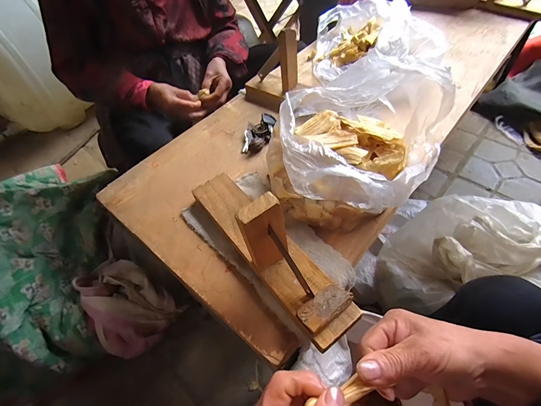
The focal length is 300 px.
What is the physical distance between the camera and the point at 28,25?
3.411 ft

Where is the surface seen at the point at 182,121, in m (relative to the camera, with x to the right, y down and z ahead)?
(-0.221, -0.204, 0.747)

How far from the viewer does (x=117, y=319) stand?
705 millimetres

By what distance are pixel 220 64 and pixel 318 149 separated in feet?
1.705

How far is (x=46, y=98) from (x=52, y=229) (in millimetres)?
650

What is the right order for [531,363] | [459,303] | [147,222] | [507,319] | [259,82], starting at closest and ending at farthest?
[531,363], [507,319], [459,303], [147,222], [259,82]

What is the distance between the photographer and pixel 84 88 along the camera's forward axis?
28.37 inches

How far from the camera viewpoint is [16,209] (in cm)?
80.3

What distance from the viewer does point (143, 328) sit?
2.400 ft

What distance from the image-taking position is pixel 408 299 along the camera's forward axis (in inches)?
24.49

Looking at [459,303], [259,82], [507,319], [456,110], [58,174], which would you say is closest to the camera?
[507,319]

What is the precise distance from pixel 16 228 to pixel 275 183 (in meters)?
0.782

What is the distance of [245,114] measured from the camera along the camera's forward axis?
59.0 centimetres

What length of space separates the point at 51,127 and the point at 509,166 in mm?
1830

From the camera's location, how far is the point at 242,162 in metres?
0.503

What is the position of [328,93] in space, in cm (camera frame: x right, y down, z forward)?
(8.0, -15.1, 41.0)

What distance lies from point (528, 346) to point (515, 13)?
85.5 cm

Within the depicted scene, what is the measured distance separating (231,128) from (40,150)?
1223 millimetres

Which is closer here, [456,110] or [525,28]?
[456,110]

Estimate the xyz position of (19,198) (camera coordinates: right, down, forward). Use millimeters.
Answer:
(-680, -12, 806)

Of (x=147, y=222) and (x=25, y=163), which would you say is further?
(x=25, y=163)

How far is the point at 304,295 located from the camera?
1.073 ft

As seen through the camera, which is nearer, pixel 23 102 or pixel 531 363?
pixel 531 363
